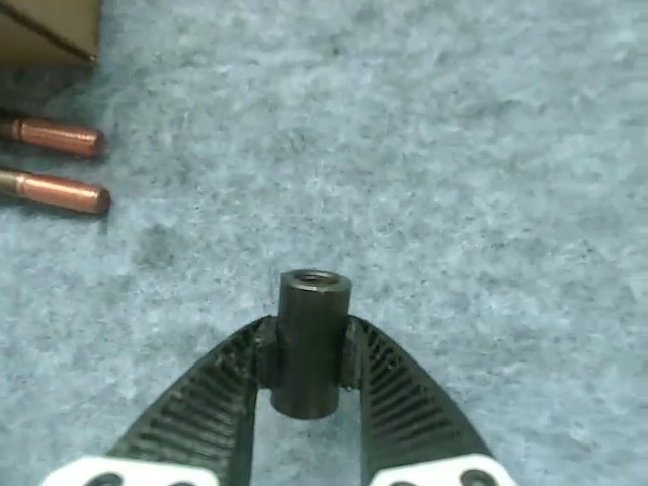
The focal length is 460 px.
Q1. Which one is closer to the lens, the sleeve near column 306, row 345 or the bench near column 486, row 152, in this image? Answer in JSON.
A1. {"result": "sleeve"}

Q2. Checking: how far is the spot at column 531, row 255 from my camera right now, in meters? Answer in JSON.
A2. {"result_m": 0.134}

Q3. Need depth of the spot at column 199, row 107 from the camera. Give it in meters. Answer in JSON.
A3. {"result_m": 0.154}

Q4. How much distance separates the camera from the spot at column 108, row 380, in meters? Answer in JSON.
A4. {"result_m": 0.158}

Q5. Of the spot at column 550, row 387 and the spot at column 100, row 428, which one is farther from the camera? Answer in JSON.
A5. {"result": "spot at column 100, row 428"}

Q6. Quick one: depth of the spot at column 430, row 265, in meters? Answer in JSON.
A6. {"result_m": 0.139}

